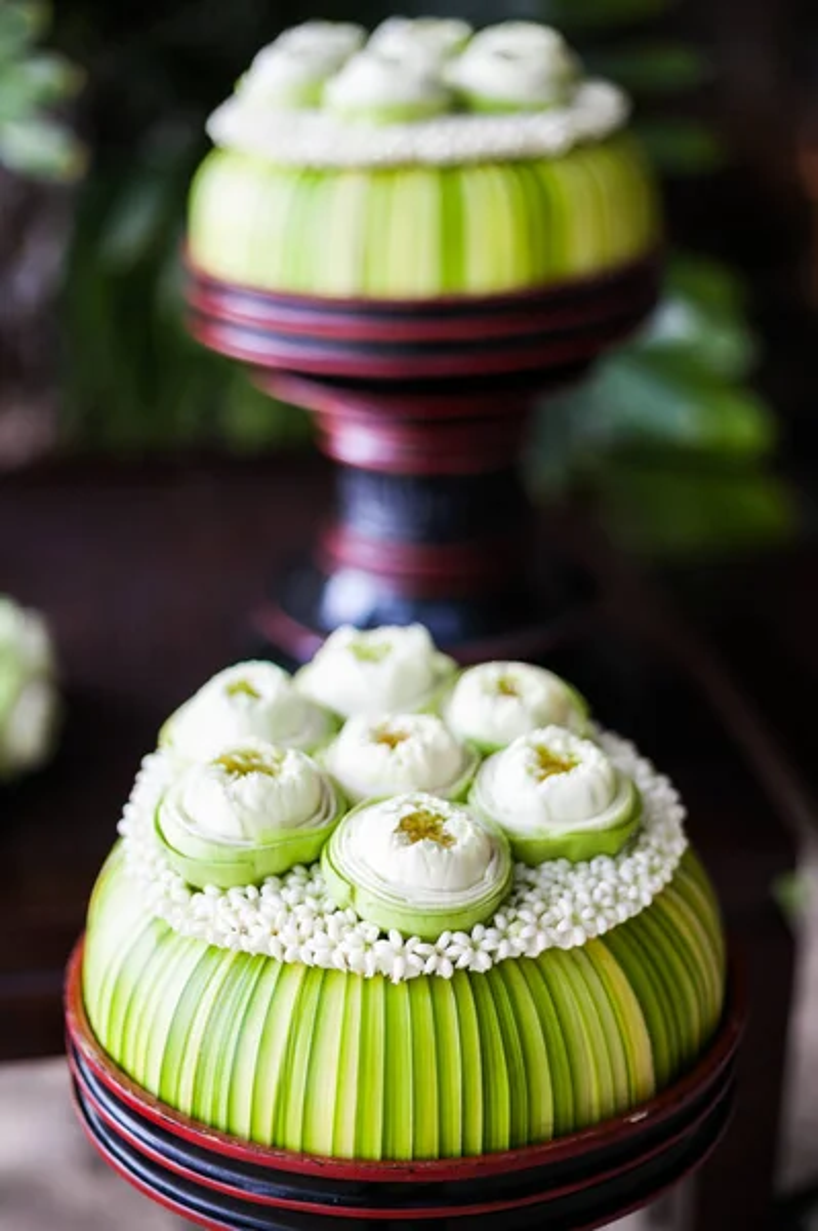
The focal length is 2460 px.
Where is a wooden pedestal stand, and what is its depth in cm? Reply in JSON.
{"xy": [423, 448], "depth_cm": 119.5}
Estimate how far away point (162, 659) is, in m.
1.330
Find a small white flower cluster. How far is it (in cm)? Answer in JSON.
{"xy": [398, 957], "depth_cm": 74.8}
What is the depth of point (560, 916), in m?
0.772
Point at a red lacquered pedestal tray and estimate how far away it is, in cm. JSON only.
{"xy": [398, 1193], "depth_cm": 75.1}
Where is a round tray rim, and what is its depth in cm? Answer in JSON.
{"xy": [404, 1168], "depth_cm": 74.7}
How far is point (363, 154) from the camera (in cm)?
107.5
